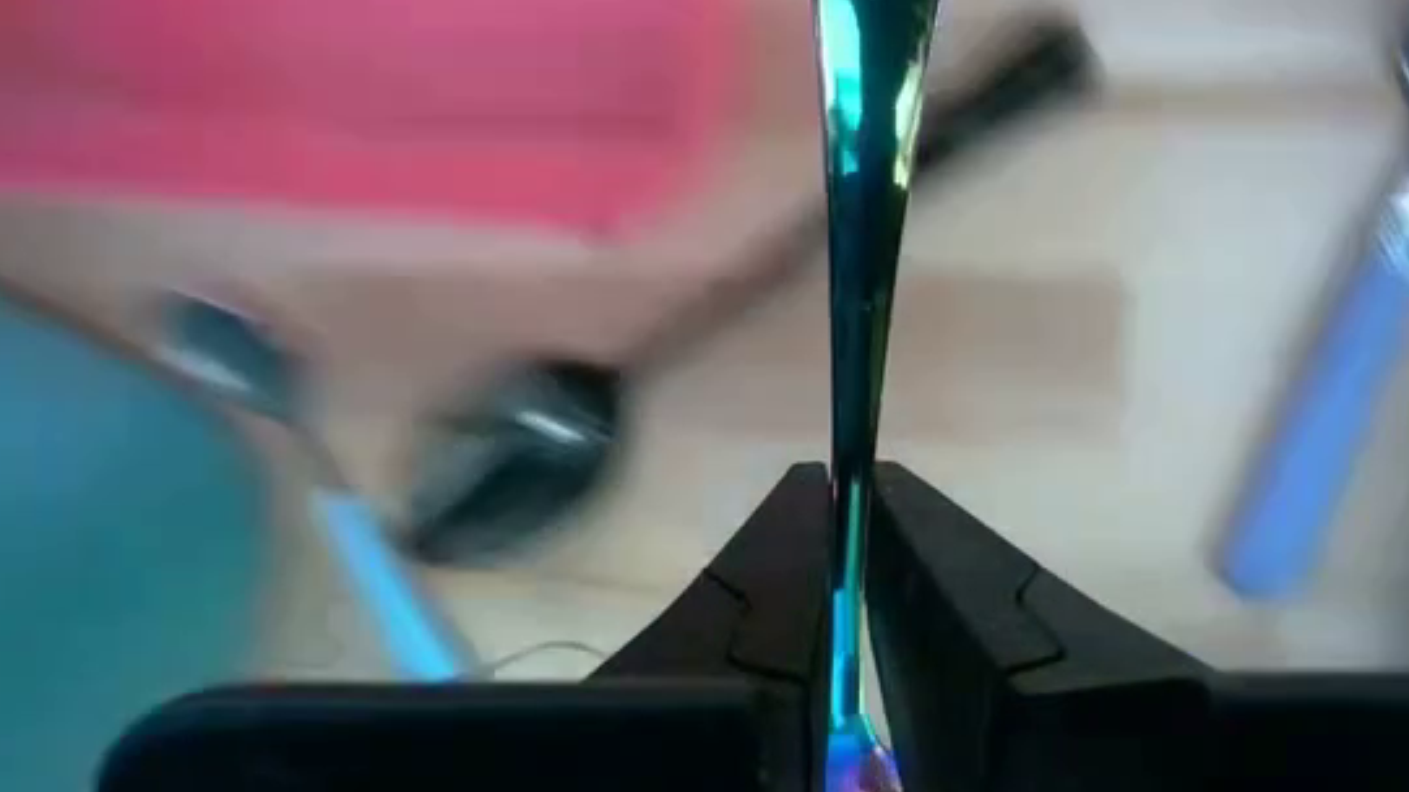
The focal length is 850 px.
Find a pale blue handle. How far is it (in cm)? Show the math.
Location: (1274, 540)
Edges: (1252, 597), (1388, 256)
Span in the image = √((1388 - 1252)² + (597 - 256)²) = 367 px
True span ≈ 8.8 cm
Depth = focal length · true span / span in the image = 850 · 8.8 / 367 = 20.4 cm
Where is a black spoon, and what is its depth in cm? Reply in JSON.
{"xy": [516, 457], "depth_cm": 23.1}
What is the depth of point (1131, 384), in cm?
20.4
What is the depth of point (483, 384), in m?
0.230
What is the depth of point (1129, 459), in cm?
21.1
